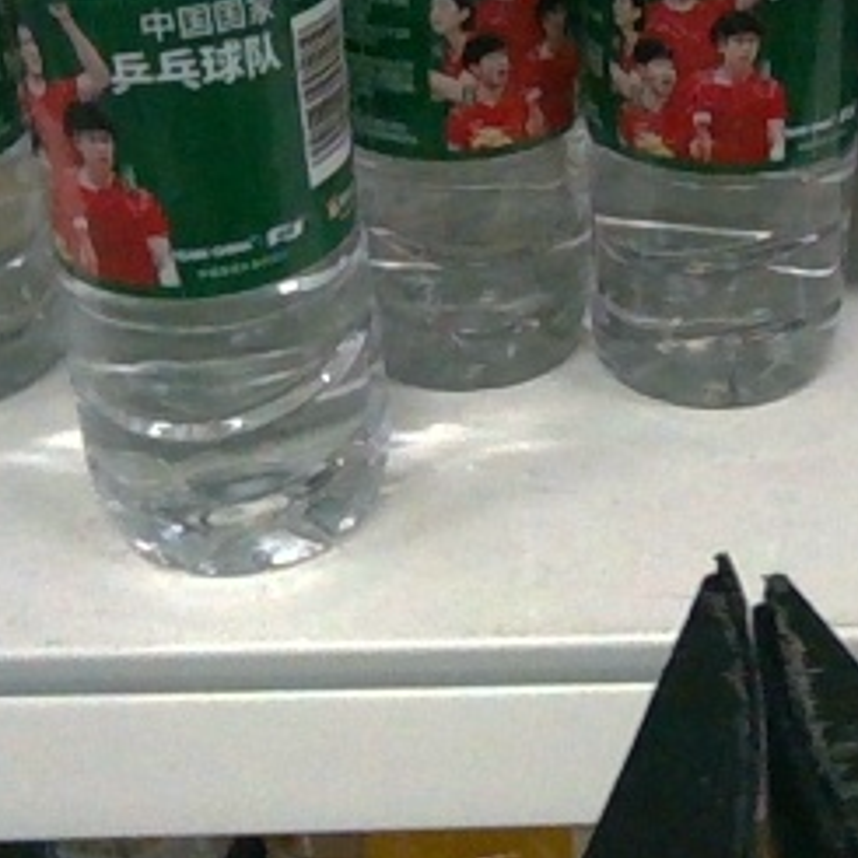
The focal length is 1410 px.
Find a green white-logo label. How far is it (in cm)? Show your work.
Pixel: (183, 110)
Edges: (42, 153), (348, 114)
Size in the image = √((348 - 42)² + (153 - 114)²) = 308 px
True size ≈ 5.2 cm
Distance from the camera = focal length × true size / size in the image = 1410 × 5.2 / 308 = 23.8 cm
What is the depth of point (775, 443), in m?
0.320
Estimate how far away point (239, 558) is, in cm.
27.9
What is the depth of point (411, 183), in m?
0.310
